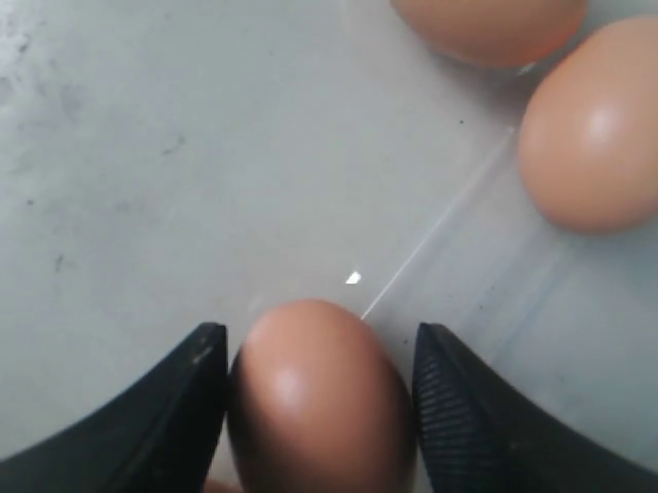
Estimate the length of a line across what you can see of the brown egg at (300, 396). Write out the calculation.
Actual size: about 3.8 cm
Edge pixels: (235, 396), (408, 396)
Size in the image = 408 - 235 = 173 px
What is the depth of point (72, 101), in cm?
13.4
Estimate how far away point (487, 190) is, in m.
0.15
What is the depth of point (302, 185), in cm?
14.2
